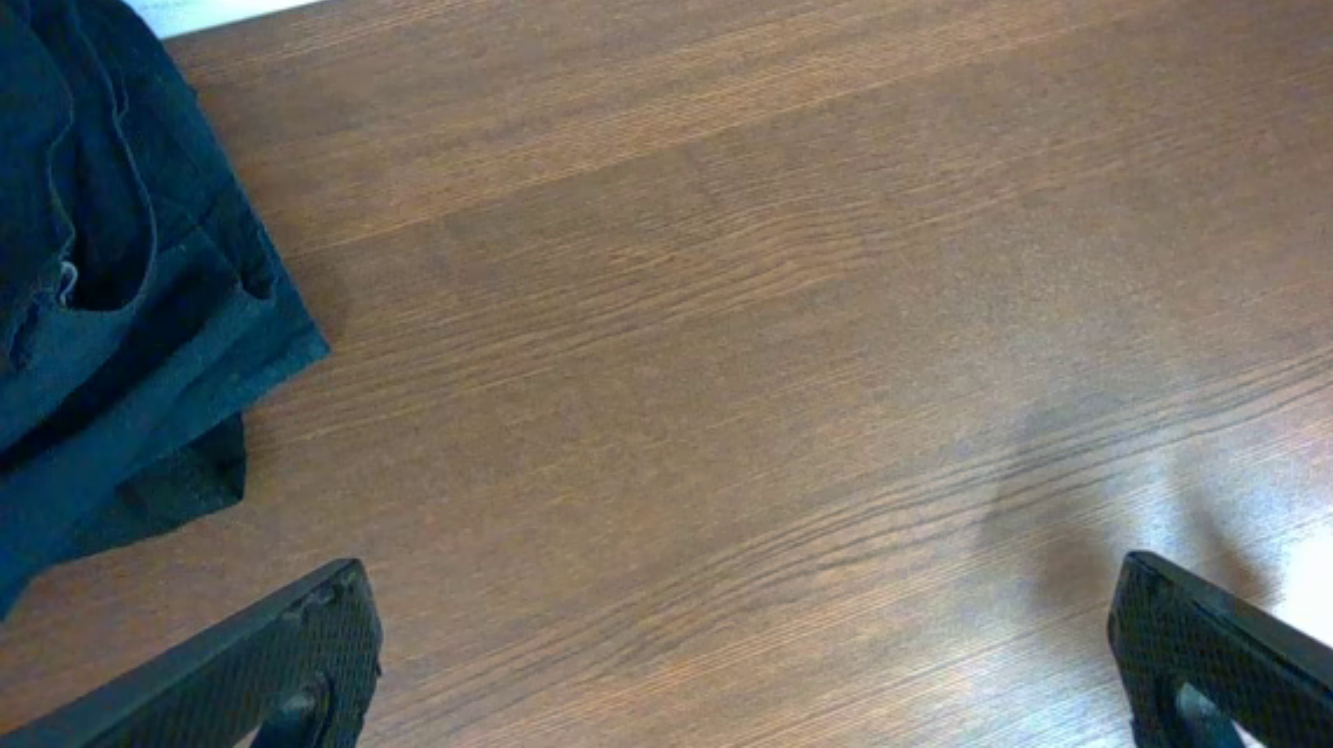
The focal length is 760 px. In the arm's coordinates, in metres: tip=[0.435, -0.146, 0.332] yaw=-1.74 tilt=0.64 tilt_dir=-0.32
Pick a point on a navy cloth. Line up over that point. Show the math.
Navy cloth: pixel (157, 328)
Spot straight below the gripper: (683, 493)
Offset right in the picture ≈ -0.260 m
Offset up in the picture ≈ 0.080 m
Picture right, in the arm's axes = (cos(yaw), sin(yaw)) = (cos(-1.74), sin(-1.74)) = (-0.168, -0.986)
Picture up, in the arm's axes = (-sin(yaw), cos(yaw)) = (0.986, -0.168)
Move = offset right × picture right + offset up × picture up = -0.260 × (-0.168, -0.986) + 0.080 × (0.986, -0.168) = (0.123, 0.243) m
Goal = tip + move = (0.435, -0.146) + (0.123, 0.243) = (0.558, 0.097) m
Distance to move = √(0.123² + 0.243²) = 0.272 m
Lined up before moving (within 0.02 m)? 0.272 ≥ 0.02, so no
